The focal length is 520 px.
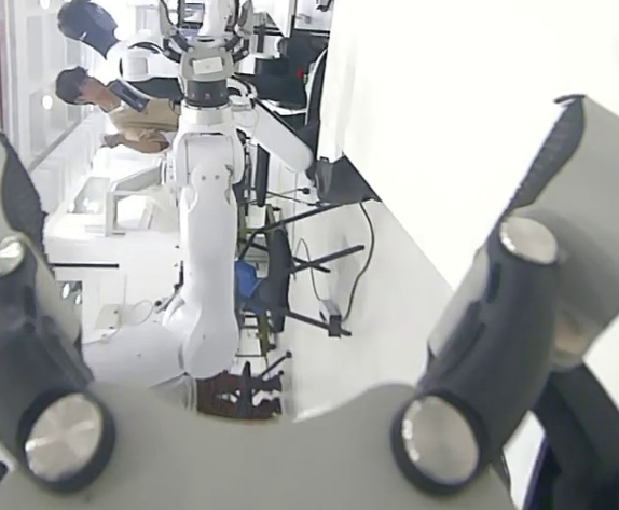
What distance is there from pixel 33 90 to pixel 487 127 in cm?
608.4

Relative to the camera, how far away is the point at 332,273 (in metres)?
3.321

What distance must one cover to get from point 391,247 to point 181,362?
5.328 feet

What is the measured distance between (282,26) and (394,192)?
1.337 metres

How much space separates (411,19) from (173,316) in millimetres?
580

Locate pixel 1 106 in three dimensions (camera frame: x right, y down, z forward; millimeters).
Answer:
(-3424, -1635, 4937)

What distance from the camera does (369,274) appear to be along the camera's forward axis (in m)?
2.645

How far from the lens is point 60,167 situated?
216.96 inches

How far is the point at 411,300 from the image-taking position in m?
2.180

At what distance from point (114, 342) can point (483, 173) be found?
1.964 ft

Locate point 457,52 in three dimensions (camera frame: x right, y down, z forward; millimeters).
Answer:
(126, -166, 376)

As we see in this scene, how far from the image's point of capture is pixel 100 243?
18.575ft

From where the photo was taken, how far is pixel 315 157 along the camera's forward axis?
2191mm

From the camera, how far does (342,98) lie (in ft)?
2.244

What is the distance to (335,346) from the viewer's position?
10.887 ft

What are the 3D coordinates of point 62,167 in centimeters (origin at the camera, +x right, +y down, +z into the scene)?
(-290.3, -104.1, 551.2)

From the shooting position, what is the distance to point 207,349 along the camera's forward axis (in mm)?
820
